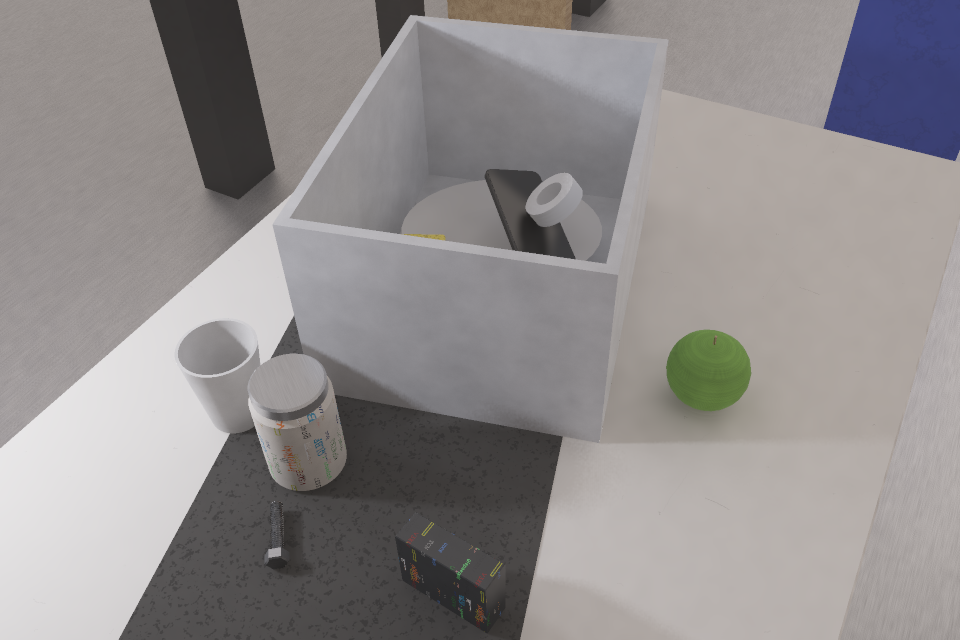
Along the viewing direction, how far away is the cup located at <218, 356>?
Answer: 89.2 cm.
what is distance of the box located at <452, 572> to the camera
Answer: 70.0 cm.
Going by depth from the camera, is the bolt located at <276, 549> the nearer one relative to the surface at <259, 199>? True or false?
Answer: True.
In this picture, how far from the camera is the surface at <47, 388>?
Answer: 204.8 cm.
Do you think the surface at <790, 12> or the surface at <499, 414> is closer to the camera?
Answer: The surface at <499, 414>.
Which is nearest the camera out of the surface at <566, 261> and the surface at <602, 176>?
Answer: The surface at <566, 261>.
